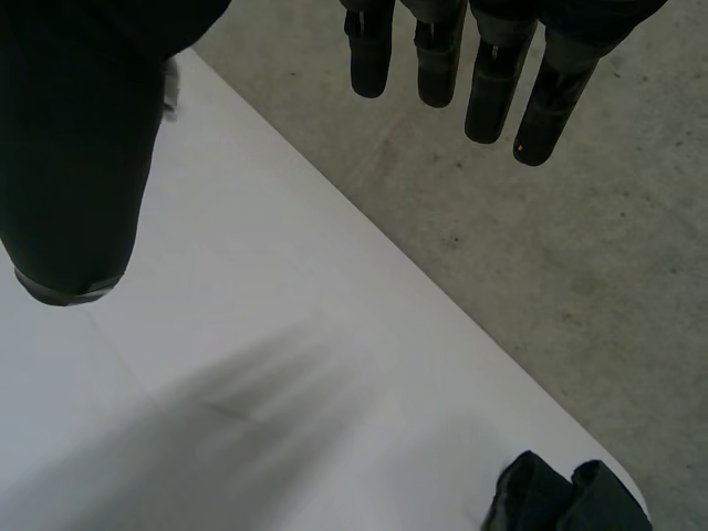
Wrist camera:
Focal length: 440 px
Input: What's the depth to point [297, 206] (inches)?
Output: Roughly 23.4 inches.
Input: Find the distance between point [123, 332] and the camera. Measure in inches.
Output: Roughly 10.6 inches.
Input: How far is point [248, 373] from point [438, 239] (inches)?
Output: Roughly 18.8 inches.
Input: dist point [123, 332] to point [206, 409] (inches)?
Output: Roughly 2.8 inches.
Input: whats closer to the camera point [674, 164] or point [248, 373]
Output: Point [248, 373].
